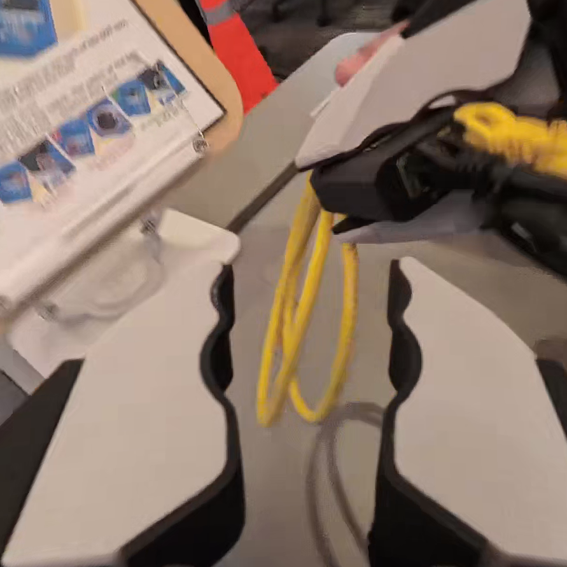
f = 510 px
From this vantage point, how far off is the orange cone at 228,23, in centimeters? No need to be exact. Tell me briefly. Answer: 194 cm or so.
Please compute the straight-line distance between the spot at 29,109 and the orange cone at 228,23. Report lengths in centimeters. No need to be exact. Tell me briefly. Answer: Best guess: 176 cm.
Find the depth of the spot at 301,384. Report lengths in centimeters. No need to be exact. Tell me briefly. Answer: Roughly 39 cm.
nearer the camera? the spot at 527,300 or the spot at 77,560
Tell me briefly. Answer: The spot at 77,560 sits closer.
